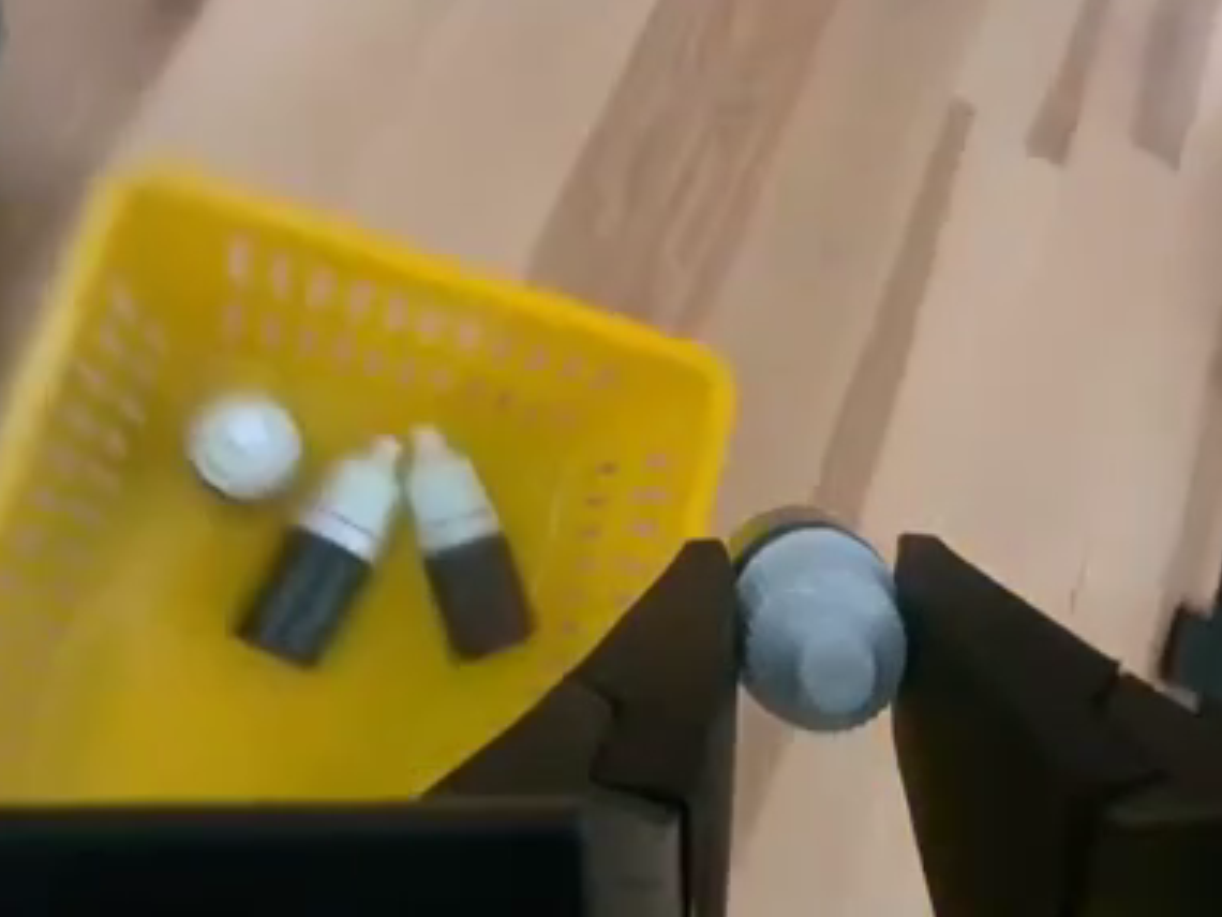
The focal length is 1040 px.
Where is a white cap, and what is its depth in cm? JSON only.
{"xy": [242, 432], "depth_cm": 20.5}
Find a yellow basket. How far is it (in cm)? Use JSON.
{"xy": [78, 690], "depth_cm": 19.7}
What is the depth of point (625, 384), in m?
0.221
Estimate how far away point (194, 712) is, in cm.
20.9
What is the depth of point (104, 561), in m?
0.204
